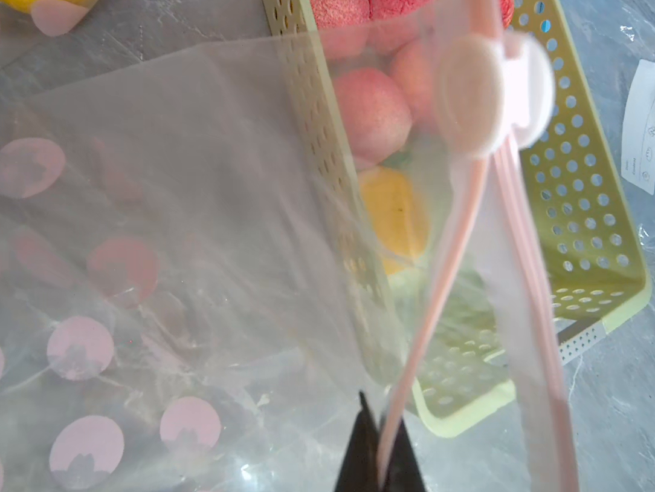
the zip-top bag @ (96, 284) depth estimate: 24.1 cm.
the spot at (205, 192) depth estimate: 25.9 cm.
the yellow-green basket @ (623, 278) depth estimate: 27.4 cm.
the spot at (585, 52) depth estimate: 40.2 cm.
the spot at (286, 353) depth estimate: 26.7 cm.
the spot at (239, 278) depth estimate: 26.1 cm.
